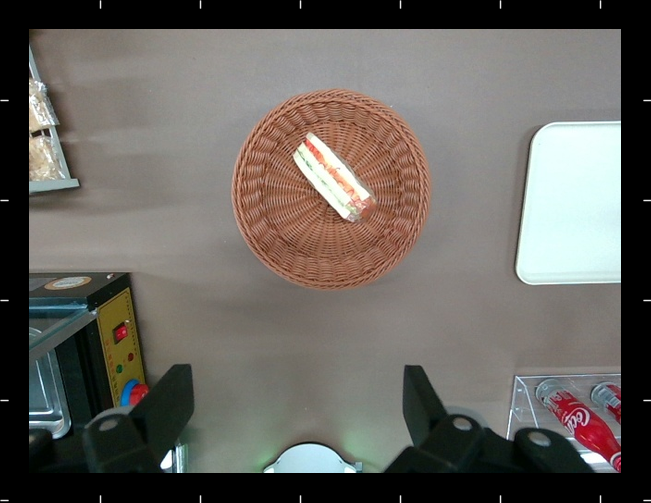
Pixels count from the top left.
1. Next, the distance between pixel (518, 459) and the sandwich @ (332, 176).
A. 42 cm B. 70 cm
A
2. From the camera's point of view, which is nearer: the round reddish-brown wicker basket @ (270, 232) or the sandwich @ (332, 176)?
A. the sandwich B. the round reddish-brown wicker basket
A
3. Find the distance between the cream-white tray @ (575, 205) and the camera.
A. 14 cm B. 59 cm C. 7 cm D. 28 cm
B
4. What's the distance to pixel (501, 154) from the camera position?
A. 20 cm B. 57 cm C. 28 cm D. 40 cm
B
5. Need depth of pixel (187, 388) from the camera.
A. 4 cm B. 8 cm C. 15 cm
C
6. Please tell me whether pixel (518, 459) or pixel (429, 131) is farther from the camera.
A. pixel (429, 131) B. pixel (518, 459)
A
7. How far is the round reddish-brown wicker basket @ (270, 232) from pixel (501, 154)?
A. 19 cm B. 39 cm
B
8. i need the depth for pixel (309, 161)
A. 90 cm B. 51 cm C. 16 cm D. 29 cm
B
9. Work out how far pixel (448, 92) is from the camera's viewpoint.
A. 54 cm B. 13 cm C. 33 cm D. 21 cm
A
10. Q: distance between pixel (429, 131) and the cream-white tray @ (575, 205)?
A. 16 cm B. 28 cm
B
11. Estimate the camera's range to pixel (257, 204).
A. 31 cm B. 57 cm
B
